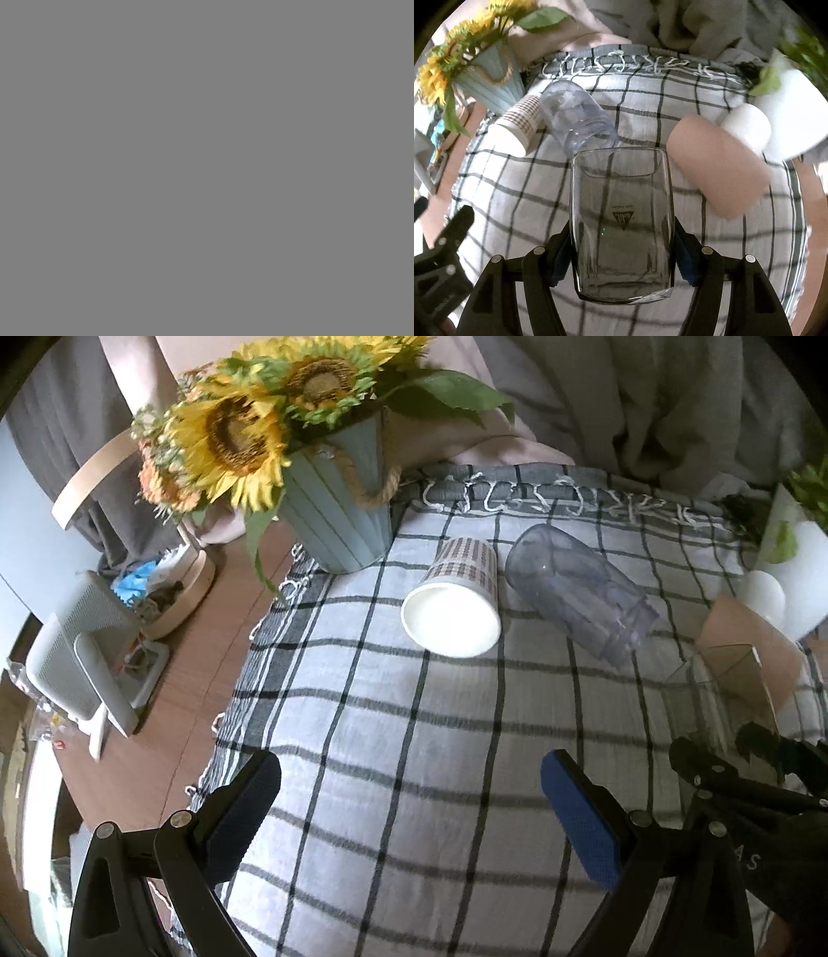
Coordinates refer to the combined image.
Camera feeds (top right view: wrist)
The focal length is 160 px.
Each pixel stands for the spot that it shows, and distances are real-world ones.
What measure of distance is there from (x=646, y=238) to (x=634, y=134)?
14.9 centimetres

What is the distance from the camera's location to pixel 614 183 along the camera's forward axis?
0.097 metres

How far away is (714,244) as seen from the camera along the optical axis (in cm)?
14.3

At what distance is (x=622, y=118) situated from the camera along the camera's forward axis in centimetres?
21.6

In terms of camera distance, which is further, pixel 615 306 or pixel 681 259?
pixel 615 306

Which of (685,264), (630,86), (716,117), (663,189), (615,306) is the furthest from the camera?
(630,86)

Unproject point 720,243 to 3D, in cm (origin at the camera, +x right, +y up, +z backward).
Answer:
(10.8, -7.4, -14.2)

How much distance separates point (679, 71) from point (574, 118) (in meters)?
0.237

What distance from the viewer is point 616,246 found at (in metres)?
0.085

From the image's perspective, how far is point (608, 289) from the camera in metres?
0.074

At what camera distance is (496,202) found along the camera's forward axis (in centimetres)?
18.0

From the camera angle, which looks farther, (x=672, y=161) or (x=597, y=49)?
(x=597, y=49)

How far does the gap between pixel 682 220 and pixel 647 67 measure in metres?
0.280

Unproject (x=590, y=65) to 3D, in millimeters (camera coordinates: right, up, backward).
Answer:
(-68, 238, -271)

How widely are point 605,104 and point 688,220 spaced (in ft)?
0.670

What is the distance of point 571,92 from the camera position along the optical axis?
16.2 cm

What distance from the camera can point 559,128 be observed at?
154 millimetres
